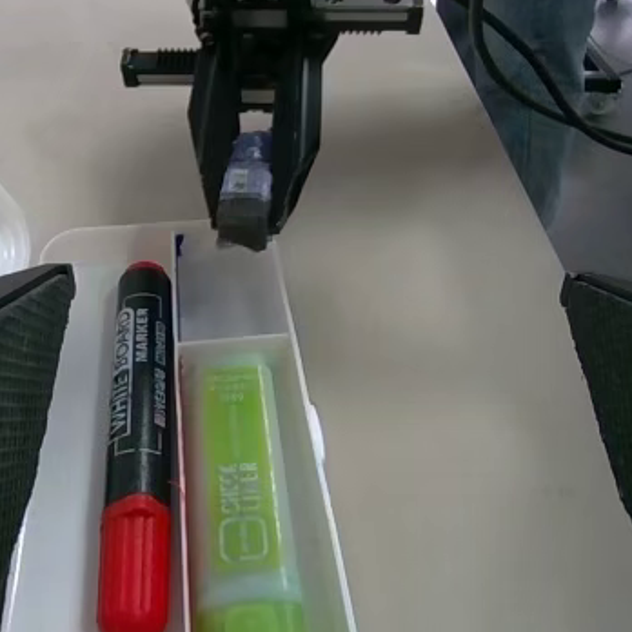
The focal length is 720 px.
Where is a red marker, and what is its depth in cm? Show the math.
Location: (138, 483)
Edges: (107, 456), (171, 458)
Span in the image = sqrt((171 - 107)^2 + (458 - 456)^2) = 64 px
Physical span: about 1.8 cm
Depth = focal length * physical span / span in the image = 720 * 1.8 / 64 = 20.2 cm
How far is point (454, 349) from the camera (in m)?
0.26
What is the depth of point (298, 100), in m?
0.24
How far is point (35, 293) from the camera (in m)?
0.09
